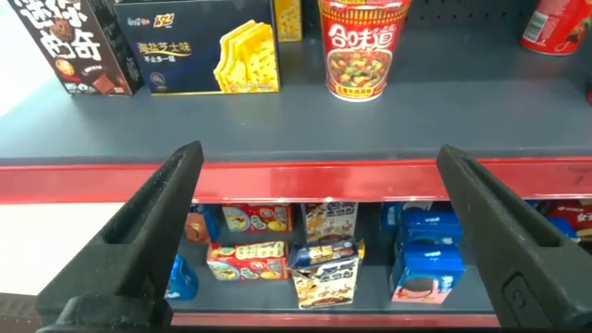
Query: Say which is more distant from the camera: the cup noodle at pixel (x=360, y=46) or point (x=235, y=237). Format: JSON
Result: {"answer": "point (x=235, y=237)"}
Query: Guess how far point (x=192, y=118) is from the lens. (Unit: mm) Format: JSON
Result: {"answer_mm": 327}
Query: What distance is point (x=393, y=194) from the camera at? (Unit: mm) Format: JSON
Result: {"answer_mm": 283}
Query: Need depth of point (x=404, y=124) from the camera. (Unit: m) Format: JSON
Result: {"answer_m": 0.31}
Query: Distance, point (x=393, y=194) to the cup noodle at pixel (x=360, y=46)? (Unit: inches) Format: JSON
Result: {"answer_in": 6}
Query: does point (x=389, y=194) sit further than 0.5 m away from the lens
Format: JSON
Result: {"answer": false}
